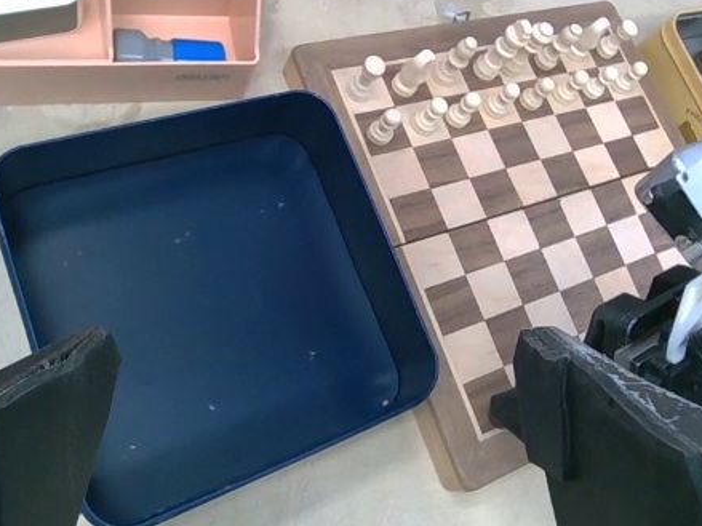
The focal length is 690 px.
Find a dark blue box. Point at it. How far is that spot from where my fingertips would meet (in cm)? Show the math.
Where the fingertips would meet: pixel (324, 342), depth ~ 14.8 cm
Dark blue box: pixel (215, 267), depth ~ 39.2 cm
Ahead = object depth - fingertip depth = 39.2 - 14.8 = 24.4 cm
Right of the fingertips ~ -7.5 cm
Down from the fingertips ~ -0.1 cm
Total distance = sqrt(ahead**2 + right**2 + down**2) = sqrt(24.4**2 + (-7.5)**2 + (-0.1)**2) = 25.5 cm
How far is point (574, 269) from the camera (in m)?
0.451
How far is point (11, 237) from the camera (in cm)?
36.0
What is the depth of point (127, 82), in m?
0.387
